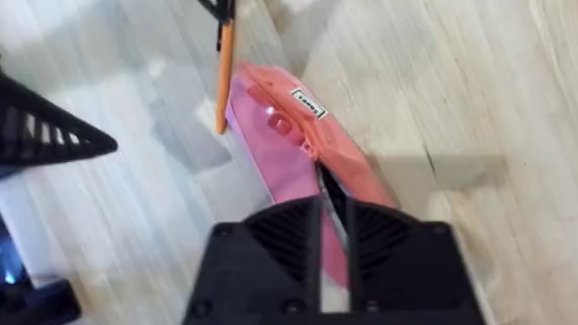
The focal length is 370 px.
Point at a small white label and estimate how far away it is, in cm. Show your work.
Location: (316, 107)
Endpoints: (294, 90), (324, 115)
Size in pixels = sqrt((324 - 294)^2 + (115 - 90)^2) = 39 px
Real size ≈ 3.4 cm
Depth = focal length * real size / size in pixels = 370 * 3.4 / 39 = 32.3 cm
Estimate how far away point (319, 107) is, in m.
0.327
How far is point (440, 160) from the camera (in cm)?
36.5
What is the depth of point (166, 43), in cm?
37.9
